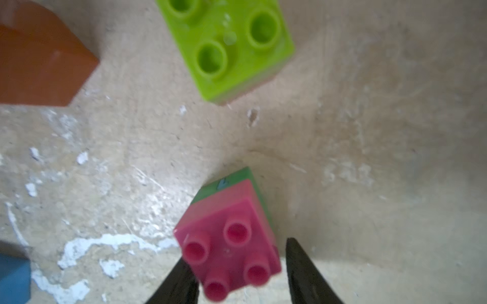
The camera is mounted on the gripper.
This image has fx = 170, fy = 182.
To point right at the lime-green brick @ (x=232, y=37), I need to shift zero centimetres left and nine centimetres up.
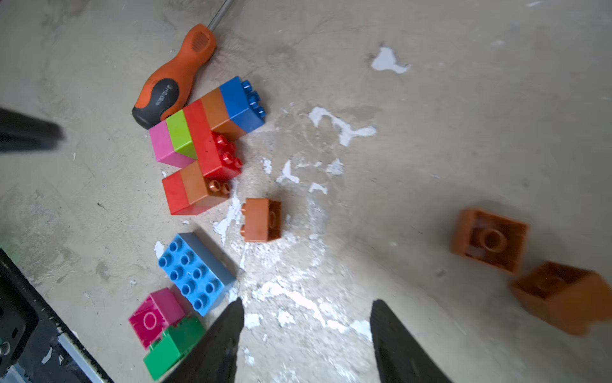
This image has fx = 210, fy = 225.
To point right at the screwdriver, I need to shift thirteen centimetres left and eight centimetres up.
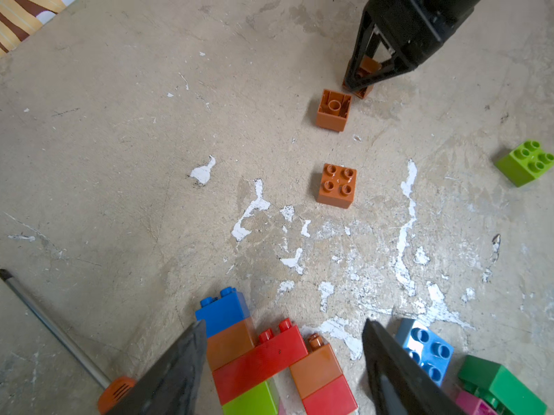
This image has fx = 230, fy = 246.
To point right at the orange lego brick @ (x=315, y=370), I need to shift two centimetres right and eight centimetres down.
